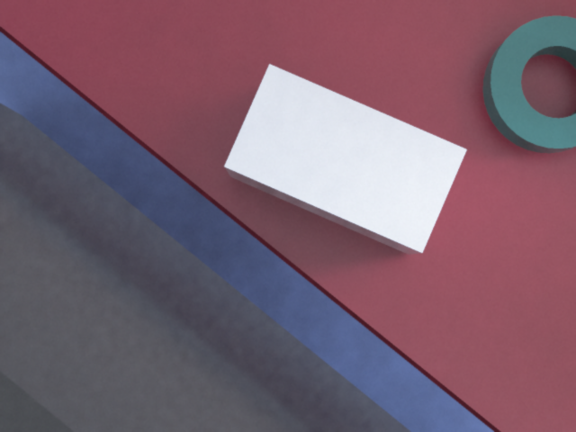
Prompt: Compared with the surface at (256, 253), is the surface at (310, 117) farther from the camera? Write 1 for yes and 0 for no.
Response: 0

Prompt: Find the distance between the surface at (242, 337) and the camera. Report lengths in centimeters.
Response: That's 71.0 centimeters.

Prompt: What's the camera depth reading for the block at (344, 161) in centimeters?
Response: Looks like 43.5 centimeters.

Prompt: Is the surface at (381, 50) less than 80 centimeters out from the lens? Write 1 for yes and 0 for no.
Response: 1

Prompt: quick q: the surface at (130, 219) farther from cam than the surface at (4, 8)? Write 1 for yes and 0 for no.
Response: 1

